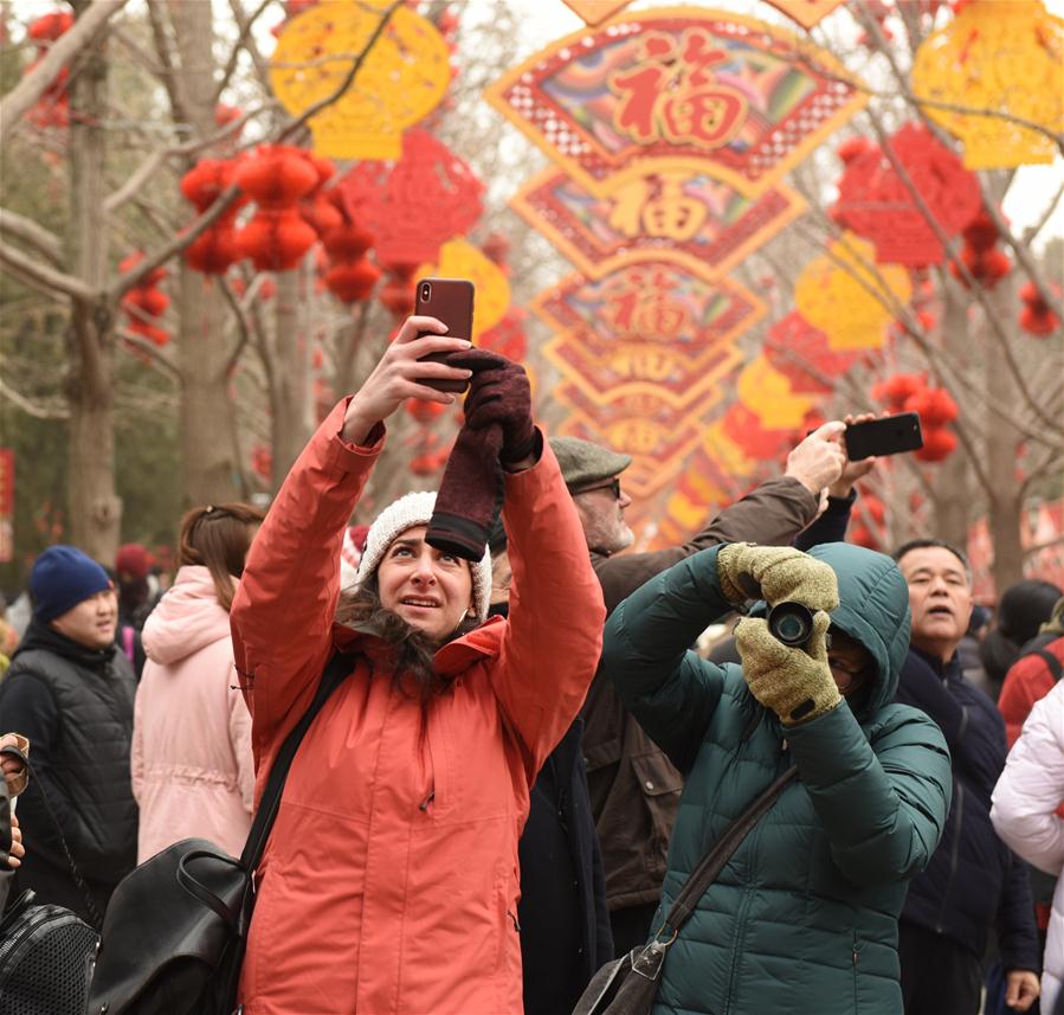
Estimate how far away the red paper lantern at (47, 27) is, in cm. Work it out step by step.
Endpoints: (28, 38), (73, 15)
Physical size ~ 29.7 cm
Size in pixels = sqrt((73 - 28)**2 + (38 - 15)**2) = 51 px
Focal length ~ 1760 px
Depth = focal length * physical size / size in pixels = 1760 * 29.7 / 51 = 1024.9 cm
